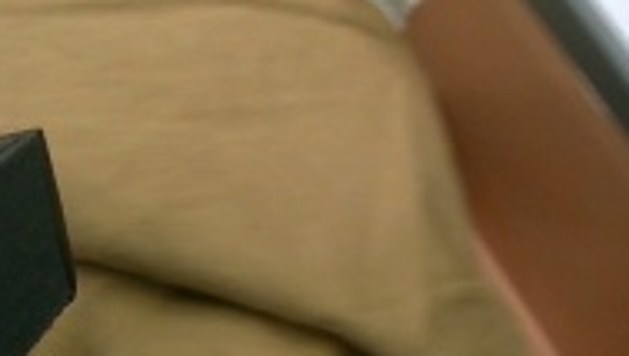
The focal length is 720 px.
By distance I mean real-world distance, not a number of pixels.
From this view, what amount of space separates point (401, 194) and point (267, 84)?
0.038m

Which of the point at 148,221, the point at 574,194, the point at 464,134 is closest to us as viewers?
the point at 148,221

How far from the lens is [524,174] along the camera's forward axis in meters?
0.174

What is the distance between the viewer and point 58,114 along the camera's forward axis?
12.7 centimetres

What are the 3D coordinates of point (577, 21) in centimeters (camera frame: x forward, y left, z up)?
(14.0, -5.2, 3.1)

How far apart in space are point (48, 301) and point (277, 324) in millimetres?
37

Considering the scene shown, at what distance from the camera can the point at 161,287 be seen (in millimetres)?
116

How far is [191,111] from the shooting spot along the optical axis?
0.437ft

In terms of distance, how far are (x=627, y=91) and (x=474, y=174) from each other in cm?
6.5

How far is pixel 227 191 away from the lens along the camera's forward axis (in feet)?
0.387

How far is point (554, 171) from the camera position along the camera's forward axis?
16.4 centimetres

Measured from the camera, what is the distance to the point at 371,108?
146 millimetres

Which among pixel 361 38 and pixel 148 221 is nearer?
pixel 148 221

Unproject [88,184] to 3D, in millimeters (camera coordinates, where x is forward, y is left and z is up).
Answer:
(114, 34, -1)

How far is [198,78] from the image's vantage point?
14.2cm

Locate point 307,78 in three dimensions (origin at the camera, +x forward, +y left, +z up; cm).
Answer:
(15.0, 0.1, 2.0)

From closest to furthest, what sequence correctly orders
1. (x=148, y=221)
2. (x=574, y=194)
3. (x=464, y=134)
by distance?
(x=148, y=221), (x=574, y=194), (x=464, y=134)

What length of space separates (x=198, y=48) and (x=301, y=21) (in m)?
0.028

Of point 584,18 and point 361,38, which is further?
point 361,38

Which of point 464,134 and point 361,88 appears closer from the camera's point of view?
point 361,88

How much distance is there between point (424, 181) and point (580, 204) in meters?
0.051

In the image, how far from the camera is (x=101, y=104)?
0.425ft

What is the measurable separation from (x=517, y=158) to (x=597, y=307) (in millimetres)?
41
